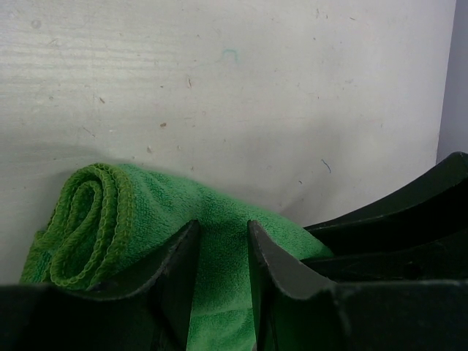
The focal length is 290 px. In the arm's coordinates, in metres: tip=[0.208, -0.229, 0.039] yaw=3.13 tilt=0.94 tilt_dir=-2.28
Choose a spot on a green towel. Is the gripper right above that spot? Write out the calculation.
Green towel: pixel (115, 212)
Where the gripper would land: (221, 224)
Gap right in the picture ≈ -0.053 m
Gap up in the picture ≈ 0.016 m
Picture right, in the arm's axes = (cos(yaw), sin(yaw)) = (cos(3.13), sin(3.13)) = (-1.000, 0.012)
Picture up, in the arm's axes = (-sin(yaw), cos(yaw)) = (-0.012, -1.000)
Move = gap right * picture right + gap up * picture up = -0.053 * (-1.000, 0.012) + 0.016 * (-0.012, -1.000) = (0.053, -0.017) m
Goal = tip + move = (0.208, -0.229) + (0.053, -0.017) = (0.261, -0.246) m
Distance to move = sqrt(0.053^2 + (-0.017)^2) = 0.056 m
Lined up (within 0.02 m)? 0.056 >= 0.02, so no
